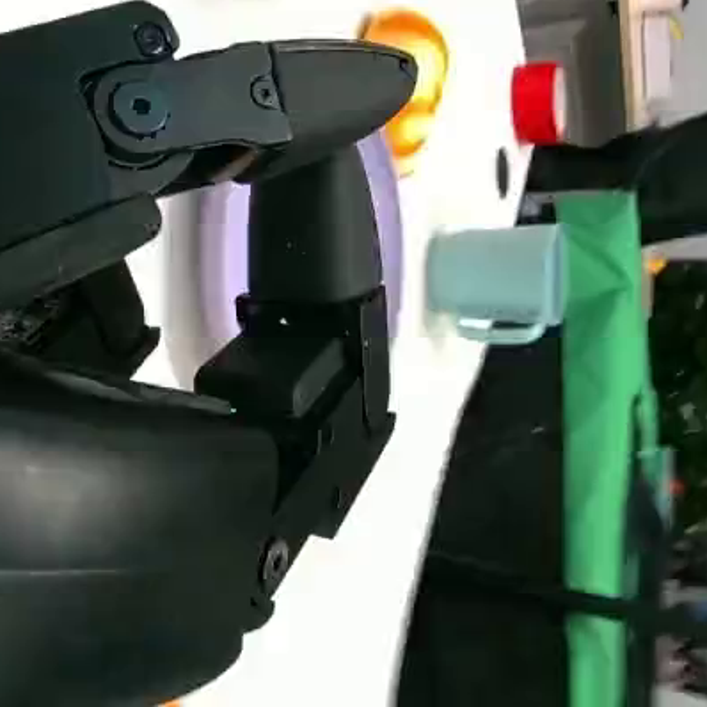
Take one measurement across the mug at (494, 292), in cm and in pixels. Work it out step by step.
Physical size ≈ 8.8 cm
Edge pixels: (494, 230), (494, 343)
Size in the image = 343 − 230 = 113 px
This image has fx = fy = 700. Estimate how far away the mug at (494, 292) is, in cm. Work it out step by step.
Distance from the camera = focal length × physical size ÷ size in the image = 700 × 8.8 ÷ 113 = 54.5 cm
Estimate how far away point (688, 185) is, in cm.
131.5
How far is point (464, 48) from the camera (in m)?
0.64
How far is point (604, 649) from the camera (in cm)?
76.4
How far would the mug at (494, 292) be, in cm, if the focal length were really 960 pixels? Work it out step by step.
Distance from the camera = focal length × physical size ÷ size in the image = 960 × 8.8 ÷ 113 = 74.8 cm
